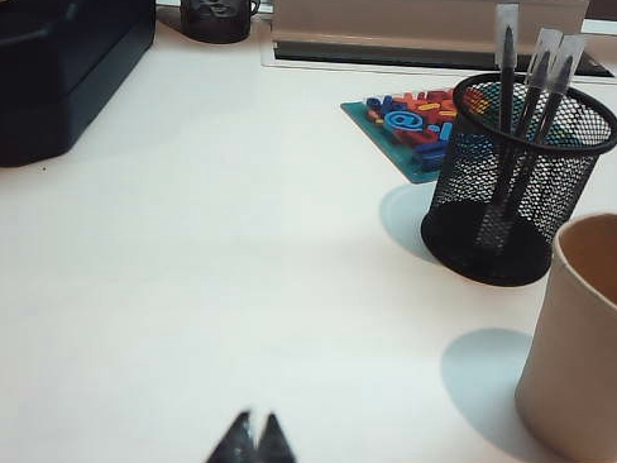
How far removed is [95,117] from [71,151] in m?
0.046

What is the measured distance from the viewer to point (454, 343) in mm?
307

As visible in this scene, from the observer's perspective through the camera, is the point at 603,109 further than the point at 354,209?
No

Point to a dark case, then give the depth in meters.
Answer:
(18, 53), 0.349 meters

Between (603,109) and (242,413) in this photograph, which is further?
(603,109)

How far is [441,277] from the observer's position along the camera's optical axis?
346 mm

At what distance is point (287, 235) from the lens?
0.363m

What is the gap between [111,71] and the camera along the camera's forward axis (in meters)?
0.465

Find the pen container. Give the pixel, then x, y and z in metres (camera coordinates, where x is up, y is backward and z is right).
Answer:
(522, 186), at (0.024, -0.303, 0.114)

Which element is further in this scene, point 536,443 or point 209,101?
point 209,101

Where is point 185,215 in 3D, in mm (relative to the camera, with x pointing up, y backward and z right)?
(10, -368, -79)

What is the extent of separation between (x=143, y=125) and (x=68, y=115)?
0.066 metres

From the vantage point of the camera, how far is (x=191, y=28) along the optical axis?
0.596 m

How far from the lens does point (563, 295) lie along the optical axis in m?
0.224

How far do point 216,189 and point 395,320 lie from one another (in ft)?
0.512

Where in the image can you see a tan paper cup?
(612,338)

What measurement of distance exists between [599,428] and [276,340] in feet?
0.490

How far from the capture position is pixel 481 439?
264mm

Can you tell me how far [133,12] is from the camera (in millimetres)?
497

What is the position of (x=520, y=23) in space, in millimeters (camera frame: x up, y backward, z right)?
(245, -667, 249)
